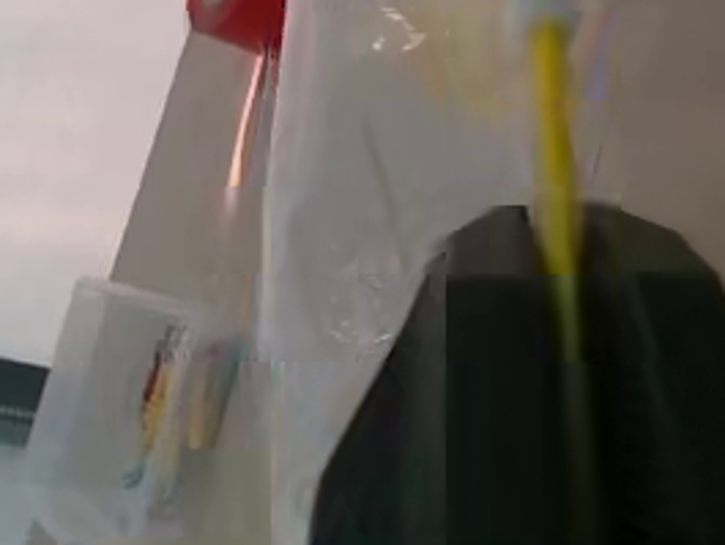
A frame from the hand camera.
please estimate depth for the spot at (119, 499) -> 45.5 centimeters
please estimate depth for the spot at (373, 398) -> 7.2 centimeters
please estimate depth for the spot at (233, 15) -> 43.3 centimeters
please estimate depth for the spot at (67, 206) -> 79.3 centimeters
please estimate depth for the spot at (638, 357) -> 7.0 centimeters
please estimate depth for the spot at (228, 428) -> 41.9 centimeters
